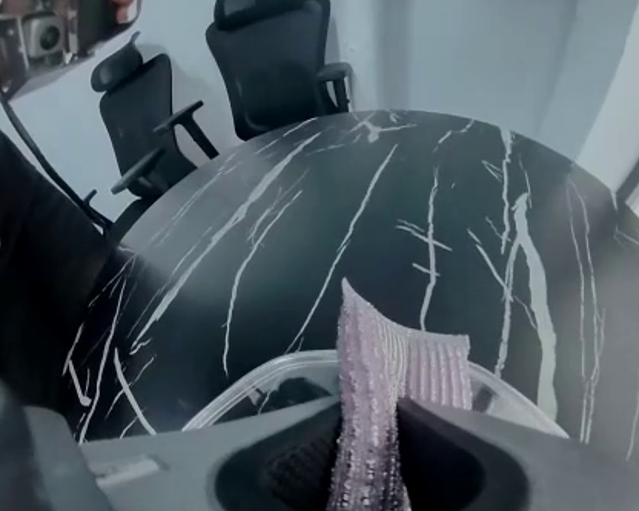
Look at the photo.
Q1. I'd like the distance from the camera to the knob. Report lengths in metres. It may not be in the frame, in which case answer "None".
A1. None

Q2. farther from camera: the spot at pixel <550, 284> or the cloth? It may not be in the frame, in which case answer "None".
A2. That would be the spot at pixel <550, 284>.

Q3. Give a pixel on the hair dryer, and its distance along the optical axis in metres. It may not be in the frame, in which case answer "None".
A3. None

